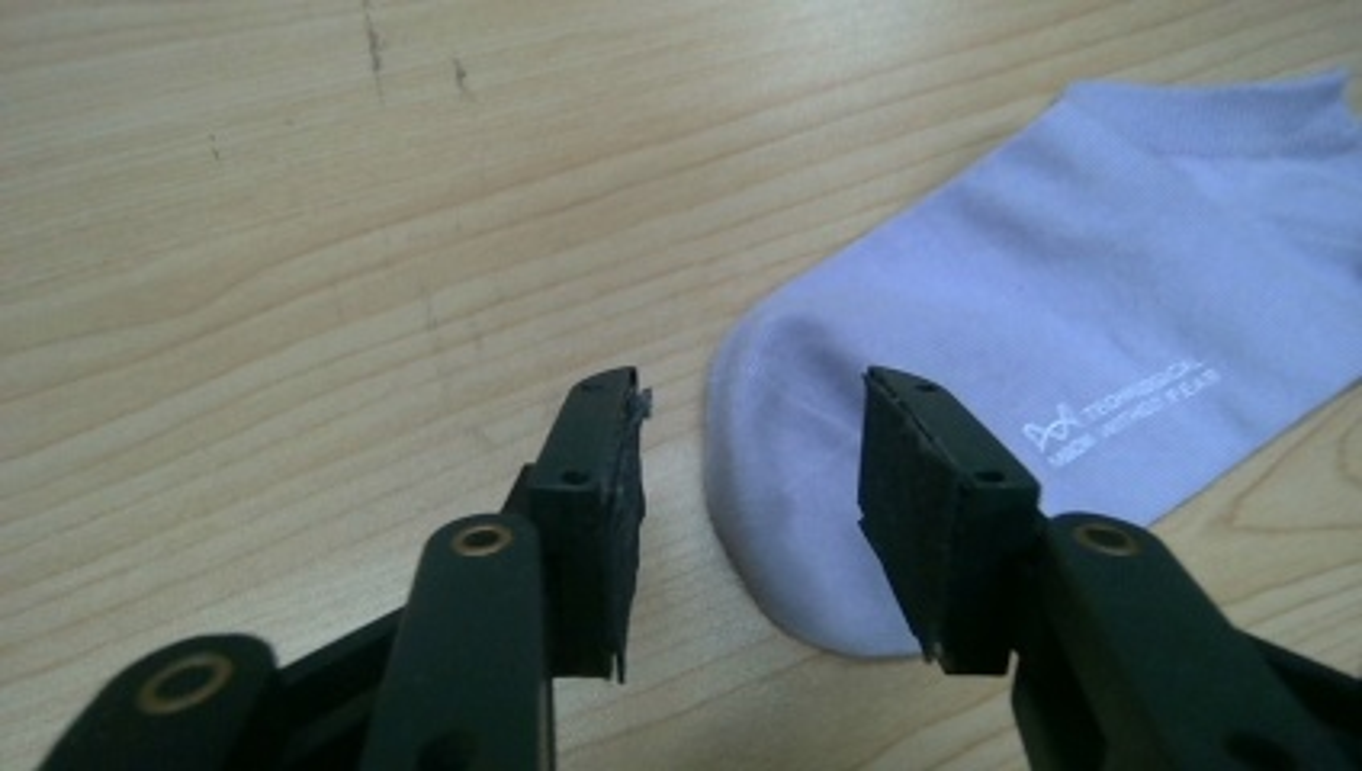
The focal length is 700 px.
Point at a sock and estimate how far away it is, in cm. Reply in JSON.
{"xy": [1113, 284], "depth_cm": 15.1}
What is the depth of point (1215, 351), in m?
0.145
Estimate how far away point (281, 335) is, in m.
0.152
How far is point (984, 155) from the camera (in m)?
0.167
